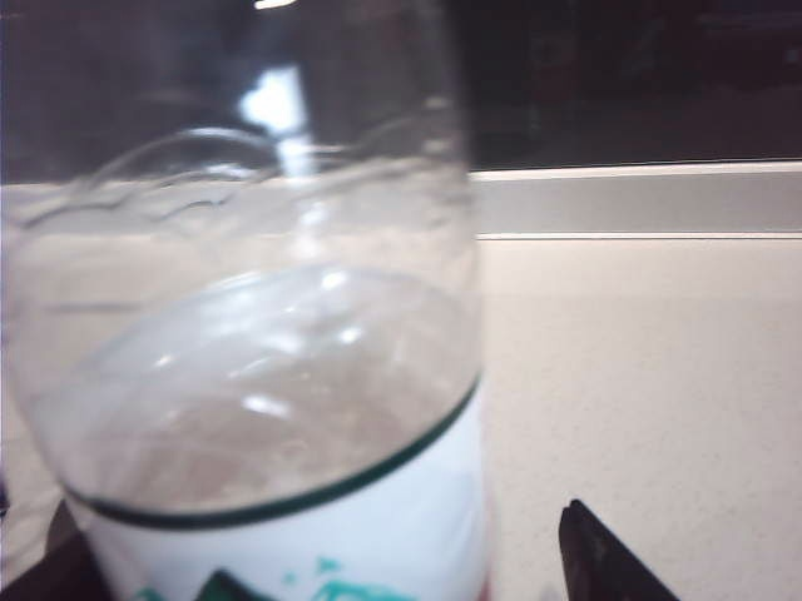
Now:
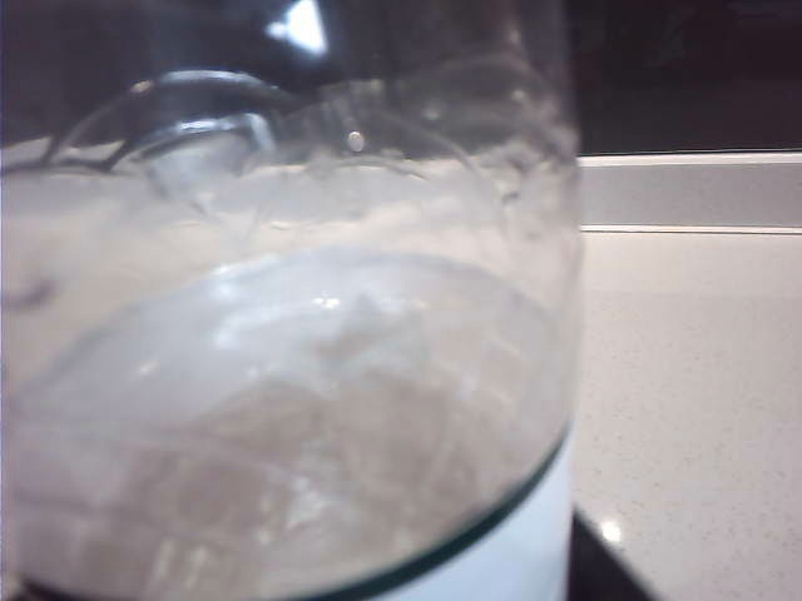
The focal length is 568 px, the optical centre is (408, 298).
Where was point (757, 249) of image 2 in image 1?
[698, 253]
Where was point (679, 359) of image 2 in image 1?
[620, 353]
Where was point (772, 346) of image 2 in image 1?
[703, 339]
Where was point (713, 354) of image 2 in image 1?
[650, 348]
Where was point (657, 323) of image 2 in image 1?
[602, 321]
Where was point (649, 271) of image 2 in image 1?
[599, 273]
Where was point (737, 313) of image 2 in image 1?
[675, 311]
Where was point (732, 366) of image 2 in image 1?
[666, 358]
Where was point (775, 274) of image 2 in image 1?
[712, 275]
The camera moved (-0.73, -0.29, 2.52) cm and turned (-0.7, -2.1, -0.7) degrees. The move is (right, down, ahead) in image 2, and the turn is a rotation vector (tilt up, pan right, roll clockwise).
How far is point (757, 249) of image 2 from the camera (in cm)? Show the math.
Match in image 1: (698, 253)
Lens distortion: small
With the camera's turn undone = (698, 253) rotated by (0.7, 2.1, 0.7) degrees = (726, 249)
Disparity in x = 726 − 757 = -31 px
Pixels from centre = 726 − 408 = 318 px
Depth = (focal length × move right − pixels from centre × move ahead) ÷ disparity = (568 × (-0.73) − 318 × 2.52) ÷ (-31) = (-414.64 − 801.36) ÷ (-31) = -1216 ÷ (-31) = 39.2 cm
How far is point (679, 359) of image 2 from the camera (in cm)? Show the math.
Match in image 1: (620, 353)
Lens distortion: small
With the camera's turn undone = (620, 353) rotated by (0.7, 2.1, 0.7) degrees = (643, 349)
Disparity in x = 643 − 679 = -36 px
Pixels from centre = 643 − 408 = 235 px
Depth = (focal length × move right − pixels from centre × move ahead) ÷ disparity = (568 × (-0.73) − 235 × 2.52) ÷ (-36) = (-414.64 − 592.2) ÷ (-36) = -1006.84 ÷ (-36) = 28.0 cm
